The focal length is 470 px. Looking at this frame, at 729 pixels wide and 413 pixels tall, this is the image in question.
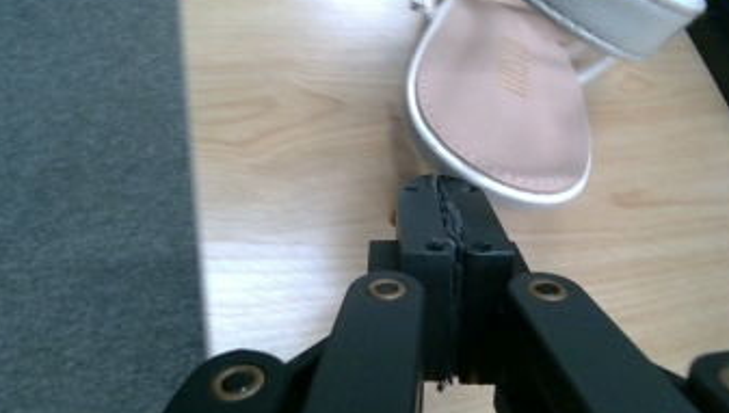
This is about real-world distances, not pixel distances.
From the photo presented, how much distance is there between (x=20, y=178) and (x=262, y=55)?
0.797 m

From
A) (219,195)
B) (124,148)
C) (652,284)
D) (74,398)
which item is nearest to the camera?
(219,195)

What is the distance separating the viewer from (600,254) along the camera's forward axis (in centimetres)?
17.9

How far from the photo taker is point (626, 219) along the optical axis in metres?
0.188

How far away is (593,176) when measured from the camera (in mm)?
193

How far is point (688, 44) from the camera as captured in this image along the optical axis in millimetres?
241

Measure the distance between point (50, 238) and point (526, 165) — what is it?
820mm

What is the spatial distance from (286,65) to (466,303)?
132 millimetres

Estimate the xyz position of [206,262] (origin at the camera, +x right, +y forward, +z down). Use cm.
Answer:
(-4.9, 14.9, 1.8)

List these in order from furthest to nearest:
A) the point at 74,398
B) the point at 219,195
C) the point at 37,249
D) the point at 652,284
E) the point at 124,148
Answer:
1. the point at 124,148
2. the point at 37,249
3. the point at 74,398
4. the point at 652,284
5. the point at 219,195

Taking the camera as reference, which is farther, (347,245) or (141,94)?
(141,94)

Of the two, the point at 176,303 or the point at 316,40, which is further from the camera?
the point at 176,303

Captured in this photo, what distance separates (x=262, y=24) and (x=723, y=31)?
0.232 metres

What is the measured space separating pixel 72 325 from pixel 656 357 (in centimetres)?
78.4

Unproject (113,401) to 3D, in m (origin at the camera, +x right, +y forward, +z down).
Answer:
(-0.361, 0.690, 0.281)

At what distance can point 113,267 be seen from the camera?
761mm

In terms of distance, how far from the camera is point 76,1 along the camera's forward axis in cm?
93.3

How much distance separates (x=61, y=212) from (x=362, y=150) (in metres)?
0.776

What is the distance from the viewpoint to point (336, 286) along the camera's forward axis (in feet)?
0.505

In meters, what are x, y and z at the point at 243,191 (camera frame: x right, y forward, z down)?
(-0.040, 0.161, -0.005)

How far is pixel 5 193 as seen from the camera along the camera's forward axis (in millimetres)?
776

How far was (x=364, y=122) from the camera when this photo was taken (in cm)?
18.1

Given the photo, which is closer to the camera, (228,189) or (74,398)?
(228,189)
